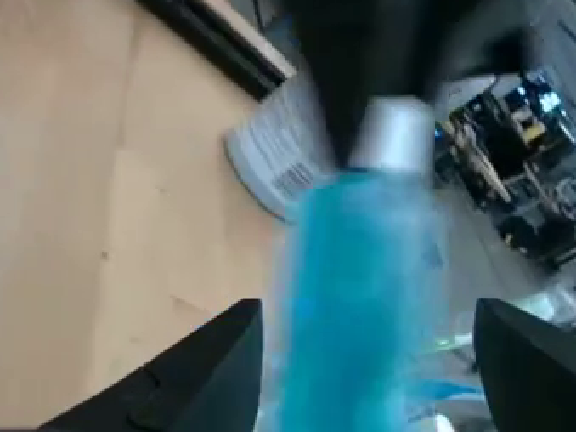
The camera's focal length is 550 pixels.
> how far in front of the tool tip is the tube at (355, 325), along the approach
18 mm.
